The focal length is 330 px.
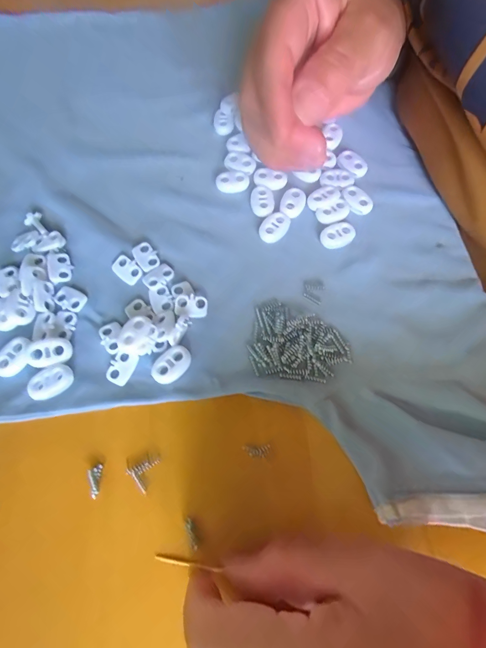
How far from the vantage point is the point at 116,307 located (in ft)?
0.62

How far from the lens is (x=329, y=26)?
15.9 cm

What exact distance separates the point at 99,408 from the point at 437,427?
16.9 centimetres

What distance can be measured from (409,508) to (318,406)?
5.8 cm

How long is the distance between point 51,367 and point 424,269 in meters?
0.22

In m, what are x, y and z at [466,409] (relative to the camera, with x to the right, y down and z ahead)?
(0.111, 0.043, 0.163)

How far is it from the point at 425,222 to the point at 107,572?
263 mm

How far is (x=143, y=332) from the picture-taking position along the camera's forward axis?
0.17 m

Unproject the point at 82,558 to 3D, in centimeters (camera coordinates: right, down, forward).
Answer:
(-7.7, 11.2, 15.6)

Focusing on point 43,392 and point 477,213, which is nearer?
point 43,392

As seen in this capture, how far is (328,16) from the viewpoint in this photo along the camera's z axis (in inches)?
6.15

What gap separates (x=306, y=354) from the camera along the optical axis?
17.6 centimetres

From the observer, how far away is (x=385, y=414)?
0.16 m

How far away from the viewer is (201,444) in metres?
0.16

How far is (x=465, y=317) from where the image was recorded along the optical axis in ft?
0.61

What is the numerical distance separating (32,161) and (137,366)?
169mm

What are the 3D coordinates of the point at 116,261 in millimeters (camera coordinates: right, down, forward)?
(-76, -37, 195)

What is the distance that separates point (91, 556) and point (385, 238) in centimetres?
23.5

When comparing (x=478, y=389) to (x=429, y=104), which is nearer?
(x=478, y=389)

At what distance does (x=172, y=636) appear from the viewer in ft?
0.45

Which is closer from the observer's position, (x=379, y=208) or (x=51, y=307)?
(x=51, y=307)
